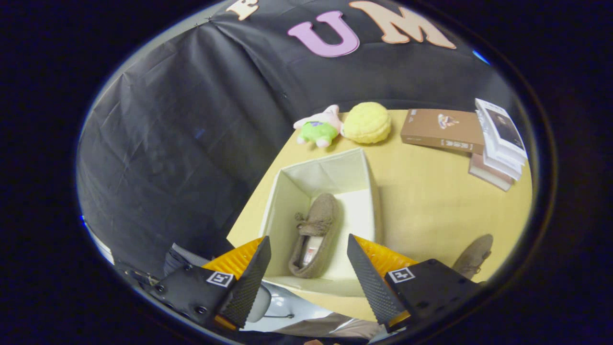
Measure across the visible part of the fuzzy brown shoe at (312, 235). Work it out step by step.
True span ≈ 7.7 cm
Opposite edges: (298, 233), (333, 238)
Apparent span = √((333 - 298)² + (238 - 233)²) = 35 px
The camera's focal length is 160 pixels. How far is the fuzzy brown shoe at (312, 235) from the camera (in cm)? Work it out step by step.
Distance from the camera = focal length × true span / apparent span = 160 × 7.7 / 35 = 35.2 cm
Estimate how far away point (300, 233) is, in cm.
37.1
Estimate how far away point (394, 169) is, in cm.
39.8
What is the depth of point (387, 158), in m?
0.435
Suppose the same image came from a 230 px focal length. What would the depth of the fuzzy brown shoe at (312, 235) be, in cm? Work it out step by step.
Distance from the camera = focal length × true span / apparent span = 230 × 7.7 / 35 = 50.6 cm
